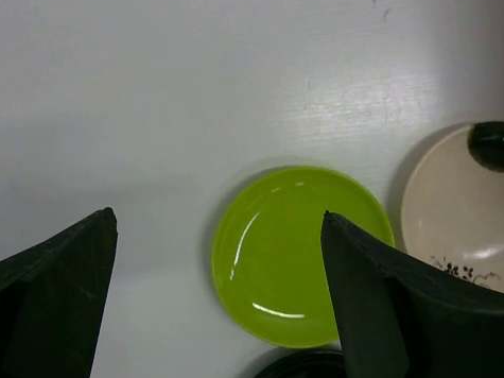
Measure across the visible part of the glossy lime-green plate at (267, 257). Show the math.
Actual size ≈ 15.0 cm
Edges: (248, 331), (340, 174)
Size in the image = √((340 - 248)² + (331 - 174)²) = 182 px
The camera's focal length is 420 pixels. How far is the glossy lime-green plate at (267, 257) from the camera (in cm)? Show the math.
Distance = focal length × actual size / size in the image = 420 × 15.0 / 182 = 34.6 cm
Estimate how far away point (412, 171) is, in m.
0.35
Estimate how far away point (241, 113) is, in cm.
33.6
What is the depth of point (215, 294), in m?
0.35
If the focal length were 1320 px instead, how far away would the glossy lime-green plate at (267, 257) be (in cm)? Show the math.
Distance = focal length × actual size / size in the image = 1320 × 15.0 / 182 = 108.8 cm
